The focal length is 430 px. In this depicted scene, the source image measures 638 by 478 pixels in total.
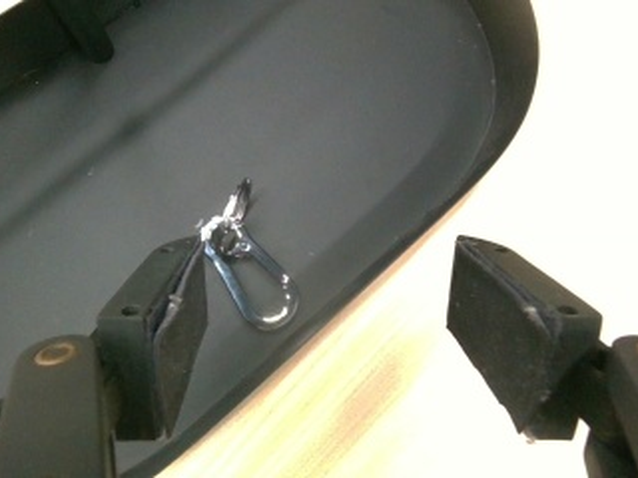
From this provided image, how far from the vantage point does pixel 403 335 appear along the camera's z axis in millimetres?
173

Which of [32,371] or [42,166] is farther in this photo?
[42,166]

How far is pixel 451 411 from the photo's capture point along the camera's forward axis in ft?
0.560

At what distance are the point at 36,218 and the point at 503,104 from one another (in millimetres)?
199

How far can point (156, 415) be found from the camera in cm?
6.9

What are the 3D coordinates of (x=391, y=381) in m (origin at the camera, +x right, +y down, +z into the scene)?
(0.028, 0.055, 0.169)

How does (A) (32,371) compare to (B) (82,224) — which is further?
(B) (82,224)

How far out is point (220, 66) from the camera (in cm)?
18.2

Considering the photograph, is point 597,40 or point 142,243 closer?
point 142,243

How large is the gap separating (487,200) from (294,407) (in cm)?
11.7

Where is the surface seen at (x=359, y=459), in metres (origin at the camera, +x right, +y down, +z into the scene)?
(0.015, 0.082, 0.162)

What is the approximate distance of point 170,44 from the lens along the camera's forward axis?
18.0 cm

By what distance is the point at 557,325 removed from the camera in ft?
0.232

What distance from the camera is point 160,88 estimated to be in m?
0.176

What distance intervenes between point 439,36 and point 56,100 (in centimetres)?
16.9

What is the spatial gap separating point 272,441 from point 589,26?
23.6 centimetres

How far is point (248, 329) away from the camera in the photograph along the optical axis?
163 mm

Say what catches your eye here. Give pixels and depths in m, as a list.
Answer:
- small silver carabiner (258, 285): 0.167 m
- black oval tray (14, 200): 0.159 m
